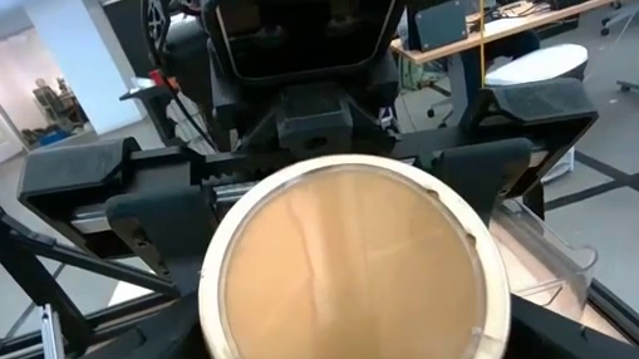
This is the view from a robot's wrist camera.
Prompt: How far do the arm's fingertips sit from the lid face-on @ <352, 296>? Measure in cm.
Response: 2.7cm

